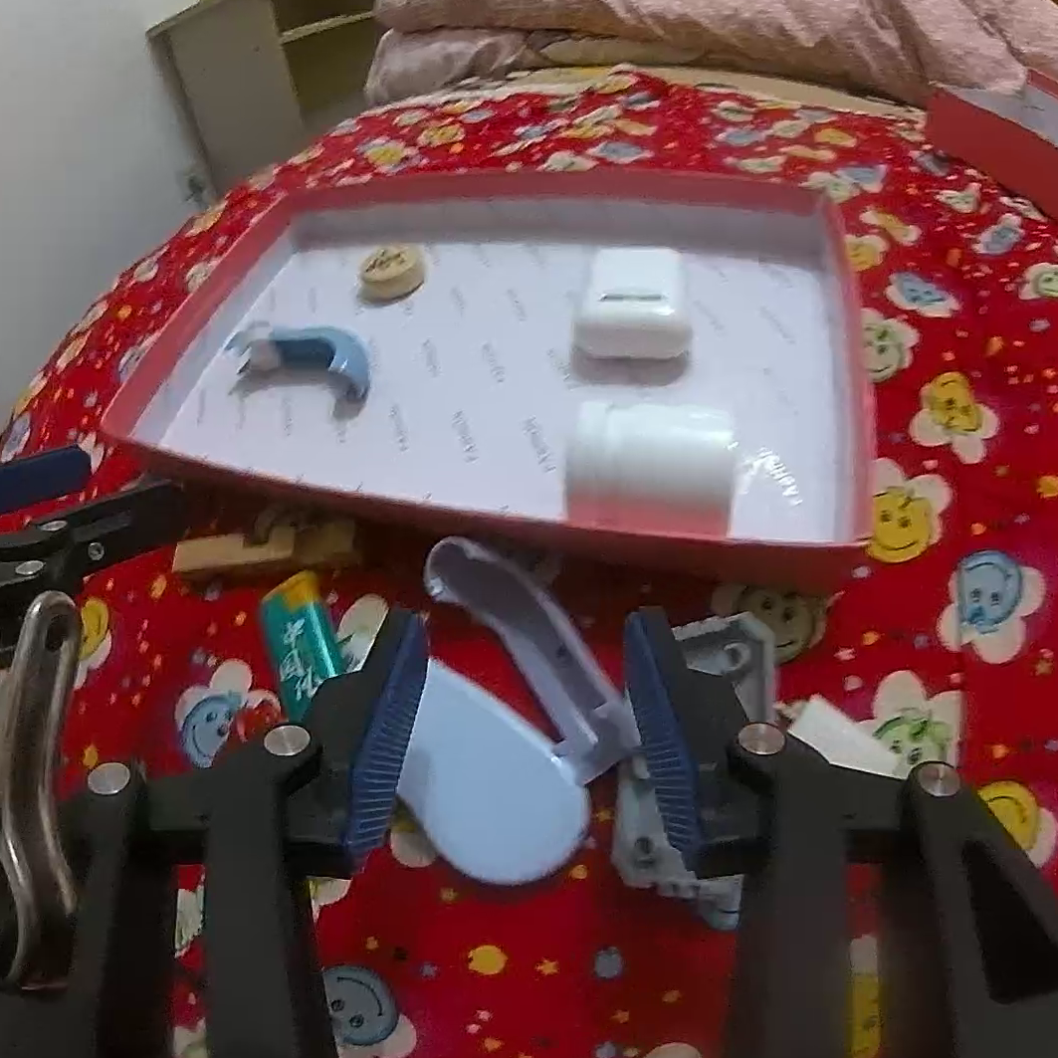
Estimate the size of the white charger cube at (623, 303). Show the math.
Real span: about 3.7 cm
Endpoints: (581, 303), (685, 303)
Apparent span = 685 - 581 = 104 px
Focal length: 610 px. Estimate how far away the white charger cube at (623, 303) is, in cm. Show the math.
Distance from the camera = focal length * real span / apparent span = 610 * 3.7 / 104 = 21.7 cm
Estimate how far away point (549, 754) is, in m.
0.140
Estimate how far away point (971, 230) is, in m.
0.275
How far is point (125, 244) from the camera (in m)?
1.207
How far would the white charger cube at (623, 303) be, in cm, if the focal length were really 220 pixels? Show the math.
Distance from the camera = focal length * real span / apparent span = 220 * 3.7 / 104 = 7.8 cm
